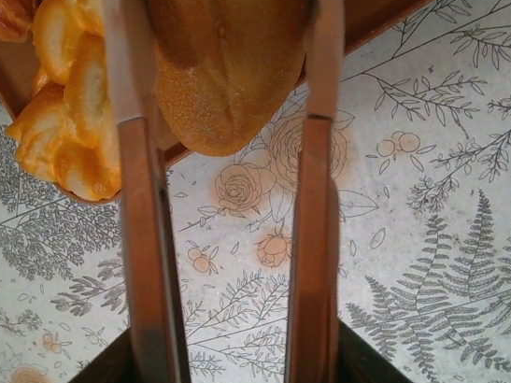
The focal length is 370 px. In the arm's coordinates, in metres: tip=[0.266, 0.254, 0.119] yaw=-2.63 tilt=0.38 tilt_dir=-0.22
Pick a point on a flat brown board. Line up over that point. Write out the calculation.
Flat brown board: pixel (376, 8)
Spot straight below the gripper: (235, 335)
Offset right in the picture: about 0.037 m
Offset up in the picture: about 0.104 m
Picture right, in the arm's axes = (cos(yaw), sin(yaw)) = (cos(-2.63), sin(-2.63)) = (-0.872, -0.490)
Picture up, in the arm's axes = (-sin(yaw), cos(yaw)) = (0.490, -0.872)
Move = offset right * picture right + offset up * picture up = 0.037 * (-0.872, -0.490) + 0.104 * (0.490, -0.872) = (0.019, -0.109) m
New position = tip + move = (0.266, 0.254) + (0.019, -0.109) = (0.285, 0.145) m
Length of the move = sqrt(0.019^2 + (-0.109)^2) = 0.111 m
Lined up to begin with (within 0.02 m)? 0.111 >= 0.02, so no
